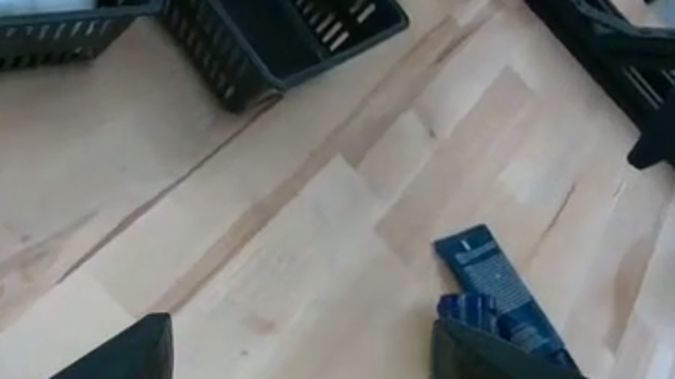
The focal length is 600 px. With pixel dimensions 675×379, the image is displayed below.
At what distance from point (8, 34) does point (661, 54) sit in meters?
0.48

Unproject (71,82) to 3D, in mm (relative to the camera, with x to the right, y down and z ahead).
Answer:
(-126, -51, 273)

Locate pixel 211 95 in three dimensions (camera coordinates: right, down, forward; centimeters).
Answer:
(-6.7, -5.0, 31.6)

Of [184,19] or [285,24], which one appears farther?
[285,24]

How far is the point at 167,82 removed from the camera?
0.30 metres

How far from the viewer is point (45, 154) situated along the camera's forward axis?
0.824ft

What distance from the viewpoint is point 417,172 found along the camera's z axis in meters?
0.38

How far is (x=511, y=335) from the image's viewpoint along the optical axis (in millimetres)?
341

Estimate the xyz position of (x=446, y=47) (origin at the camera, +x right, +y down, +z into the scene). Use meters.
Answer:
(0.075, -0.101, 0.452)

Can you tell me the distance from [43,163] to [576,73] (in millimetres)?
441

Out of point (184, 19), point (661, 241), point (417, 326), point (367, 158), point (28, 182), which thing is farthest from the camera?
point (661, 241)

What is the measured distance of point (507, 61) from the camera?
1.596 feet

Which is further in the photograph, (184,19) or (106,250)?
(184,19)

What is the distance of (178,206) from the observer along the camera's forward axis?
0.28m

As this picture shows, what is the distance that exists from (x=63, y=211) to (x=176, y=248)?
0.172 ft

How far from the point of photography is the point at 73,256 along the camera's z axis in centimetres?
23.9

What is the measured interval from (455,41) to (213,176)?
24.3 cm

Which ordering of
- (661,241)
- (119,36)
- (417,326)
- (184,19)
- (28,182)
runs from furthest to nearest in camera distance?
(661,241)
(417,326)
(184,19)
(119,36)
(28,182)

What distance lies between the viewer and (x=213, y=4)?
273mm

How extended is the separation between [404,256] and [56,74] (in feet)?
0.67

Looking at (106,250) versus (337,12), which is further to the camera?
(337,12)

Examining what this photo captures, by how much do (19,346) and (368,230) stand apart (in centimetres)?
19.0

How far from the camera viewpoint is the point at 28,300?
0.726 feet
